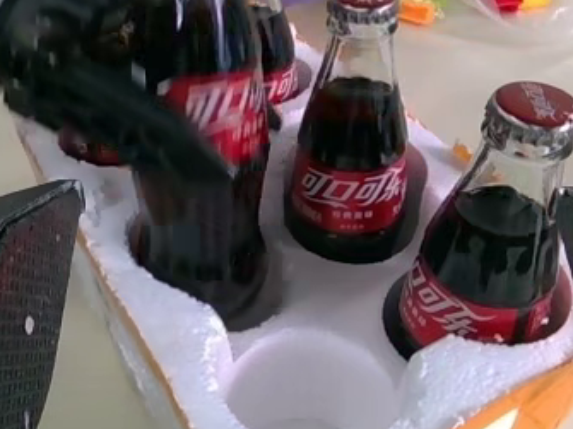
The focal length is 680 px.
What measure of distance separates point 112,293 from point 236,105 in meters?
0.094

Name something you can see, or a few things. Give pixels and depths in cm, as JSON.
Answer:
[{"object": "cola bottle", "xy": [192, 105], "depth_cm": 23.0}]

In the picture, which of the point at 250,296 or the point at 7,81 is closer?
the point at 7,81

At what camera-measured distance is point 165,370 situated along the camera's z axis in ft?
0.788

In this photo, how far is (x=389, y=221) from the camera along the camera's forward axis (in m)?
0.306

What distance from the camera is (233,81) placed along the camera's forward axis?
0.757ft

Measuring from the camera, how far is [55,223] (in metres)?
0.087

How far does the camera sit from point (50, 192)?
0.289ft

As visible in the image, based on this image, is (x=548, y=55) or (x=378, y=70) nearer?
(x=378, y=70)

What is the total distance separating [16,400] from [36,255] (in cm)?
1.7

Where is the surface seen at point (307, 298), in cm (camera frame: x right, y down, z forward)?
(0.9, 3.6, 29.9)

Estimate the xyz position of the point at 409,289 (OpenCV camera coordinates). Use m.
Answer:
(0.048, 0.029, 0.271)

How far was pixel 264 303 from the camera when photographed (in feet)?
0.965

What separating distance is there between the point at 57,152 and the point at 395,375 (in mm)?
192

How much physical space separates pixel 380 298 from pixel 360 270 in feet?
0.055

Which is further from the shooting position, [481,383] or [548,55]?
[548,55]

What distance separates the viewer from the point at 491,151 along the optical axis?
223 millimetres

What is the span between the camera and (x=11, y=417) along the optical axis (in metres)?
0.071
